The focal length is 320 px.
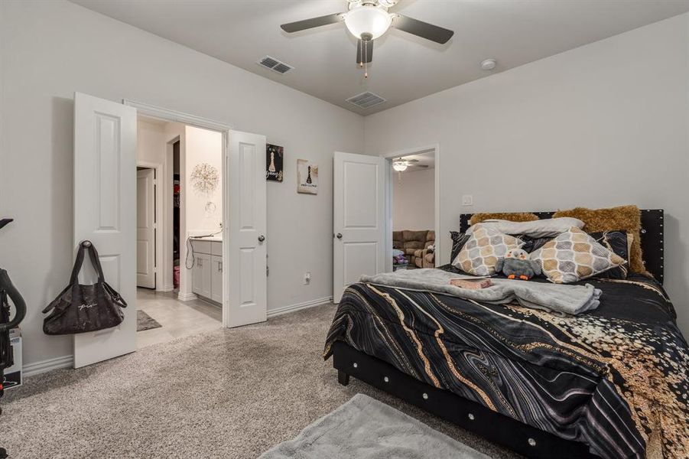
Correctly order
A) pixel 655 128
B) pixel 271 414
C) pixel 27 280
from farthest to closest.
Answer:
pixel 655 128 > pixel 27 280 > pixel 271 414

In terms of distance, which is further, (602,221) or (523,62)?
(523,62)

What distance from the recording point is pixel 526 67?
3.29 m

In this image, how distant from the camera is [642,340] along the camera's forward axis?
1.10m

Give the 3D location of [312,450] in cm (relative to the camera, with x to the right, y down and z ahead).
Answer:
(-14, 99, 142)

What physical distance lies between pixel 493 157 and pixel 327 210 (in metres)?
2.12

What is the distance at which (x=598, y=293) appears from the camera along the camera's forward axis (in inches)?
61.5

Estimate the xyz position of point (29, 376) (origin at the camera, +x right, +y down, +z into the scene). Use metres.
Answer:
(-2.18, 1.02, 2.19)

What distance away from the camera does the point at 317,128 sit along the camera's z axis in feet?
13.8

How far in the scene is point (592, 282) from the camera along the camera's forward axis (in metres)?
2.07

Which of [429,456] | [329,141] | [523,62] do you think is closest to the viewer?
[429,456]

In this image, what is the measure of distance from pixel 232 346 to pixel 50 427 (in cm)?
125

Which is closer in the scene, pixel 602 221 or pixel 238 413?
pixel 238 413

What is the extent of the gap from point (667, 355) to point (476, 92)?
3298mm

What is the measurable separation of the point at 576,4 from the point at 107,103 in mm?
3653

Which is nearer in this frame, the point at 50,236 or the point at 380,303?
the point at 380,303

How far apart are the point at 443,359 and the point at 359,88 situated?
3365mm

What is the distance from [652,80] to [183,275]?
5.57 metres

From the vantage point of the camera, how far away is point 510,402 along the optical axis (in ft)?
4.18

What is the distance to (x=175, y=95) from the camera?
116 inches

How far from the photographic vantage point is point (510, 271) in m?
2.29

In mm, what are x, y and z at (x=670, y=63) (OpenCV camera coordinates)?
(2625, -1340, 2553)

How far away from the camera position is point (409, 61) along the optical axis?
3240 mm
